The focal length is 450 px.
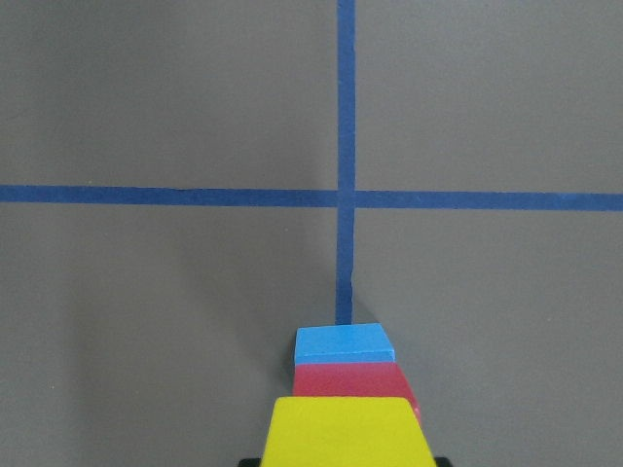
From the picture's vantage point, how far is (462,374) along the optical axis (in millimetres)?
266

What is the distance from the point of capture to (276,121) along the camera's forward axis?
0.253 meters

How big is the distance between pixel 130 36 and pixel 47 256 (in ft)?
0.441

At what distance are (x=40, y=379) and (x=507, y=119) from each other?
0.312 metres

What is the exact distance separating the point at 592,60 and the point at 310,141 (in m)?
0.161

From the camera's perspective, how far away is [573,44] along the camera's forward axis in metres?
0.246

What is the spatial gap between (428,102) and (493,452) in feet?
0.688

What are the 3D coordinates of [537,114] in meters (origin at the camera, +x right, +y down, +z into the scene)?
(0.126, -0.067, 0.250)

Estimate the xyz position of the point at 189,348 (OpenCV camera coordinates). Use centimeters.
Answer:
(-7.2, 6.7, 26.7)

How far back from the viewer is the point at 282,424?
0.492 feet

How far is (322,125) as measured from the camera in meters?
0.253

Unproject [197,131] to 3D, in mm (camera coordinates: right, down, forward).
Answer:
(-64, -58, 254)

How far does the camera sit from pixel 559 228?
25.6 cm

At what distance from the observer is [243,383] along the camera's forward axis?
10.58 inches

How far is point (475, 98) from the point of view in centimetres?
25.0

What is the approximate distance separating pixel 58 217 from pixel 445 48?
238 millimetres

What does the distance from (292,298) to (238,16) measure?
0.161 metres

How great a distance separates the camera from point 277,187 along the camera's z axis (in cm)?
25.7
